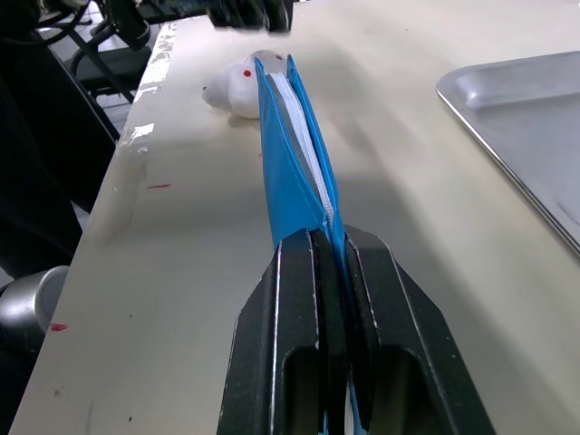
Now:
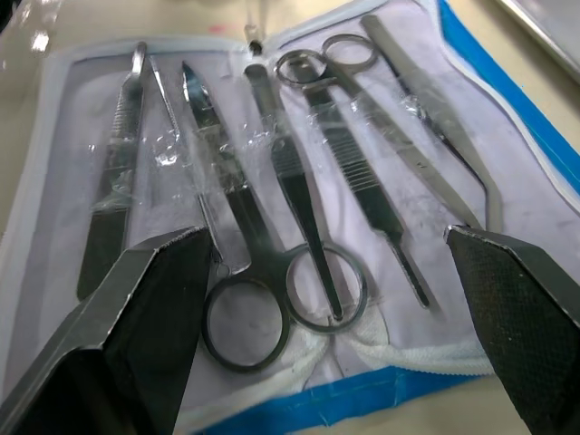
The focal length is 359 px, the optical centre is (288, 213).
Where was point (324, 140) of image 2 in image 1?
hidden
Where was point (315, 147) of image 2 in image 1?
hidden
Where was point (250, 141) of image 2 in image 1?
hidden
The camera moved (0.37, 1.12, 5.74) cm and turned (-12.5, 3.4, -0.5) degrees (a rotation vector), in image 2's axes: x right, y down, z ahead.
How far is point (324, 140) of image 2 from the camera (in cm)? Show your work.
In image 1: hidden, so can't triangulate
Depth by eye ~ 12.2 cm
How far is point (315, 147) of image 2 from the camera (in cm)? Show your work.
In image 1: hidden, so can't triangulate
Depth by eye ~ 12.1 cm
